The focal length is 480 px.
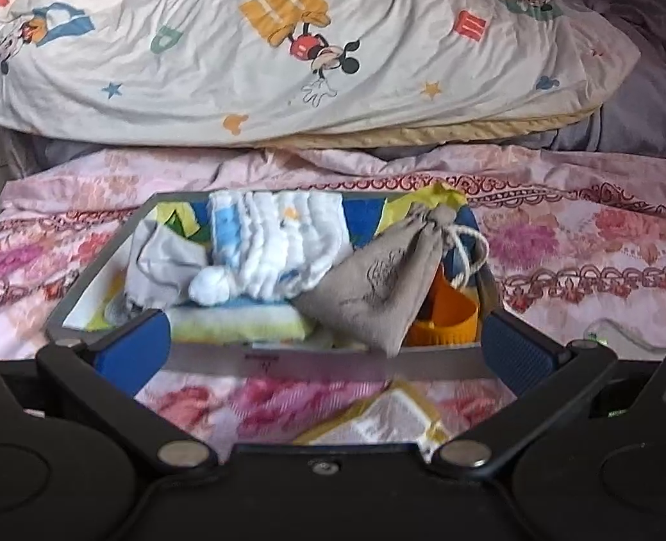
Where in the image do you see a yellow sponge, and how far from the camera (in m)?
[242,321], 0.378 m

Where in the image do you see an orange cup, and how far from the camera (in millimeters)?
(444, 321), 389 millimeters

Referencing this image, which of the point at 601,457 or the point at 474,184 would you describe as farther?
the point at 474,184

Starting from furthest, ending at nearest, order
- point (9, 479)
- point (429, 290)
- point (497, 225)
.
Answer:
1. point (497, 225)
2. point (429, 290)
3. point (9, 479)

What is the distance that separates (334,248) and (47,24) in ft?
2.304

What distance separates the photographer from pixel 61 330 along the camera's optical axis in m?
0.375

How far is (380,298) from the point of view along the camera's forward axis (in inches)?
14.32

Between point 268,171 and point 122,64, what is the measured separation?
0.304m

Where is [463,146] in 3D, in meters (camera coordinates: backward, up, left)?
(-0.653, 0.176, -0.187)

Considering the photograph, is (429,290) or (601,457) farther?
(429,290)

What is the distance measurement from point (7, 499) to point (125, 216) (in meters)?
0.633

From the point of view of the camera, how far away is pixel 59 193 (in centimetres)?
63.1

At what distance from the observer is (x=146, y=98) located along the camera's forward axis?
63.7 centimetres

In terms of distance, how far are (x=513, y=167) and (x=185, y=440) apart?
0.672 m

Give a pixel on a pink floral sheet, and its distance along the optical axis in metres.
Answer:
(652, 264), 0.449 metres

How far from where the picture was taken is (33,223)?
614mm

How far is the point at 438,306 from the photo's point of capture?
39.4 cm

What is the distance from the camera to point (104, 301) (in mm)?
448

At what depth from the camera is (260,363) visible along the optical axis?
1.209 feet

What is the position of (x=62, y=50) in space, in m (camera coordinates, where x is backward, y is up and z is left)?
(-0.630, 0.348, 0.446)
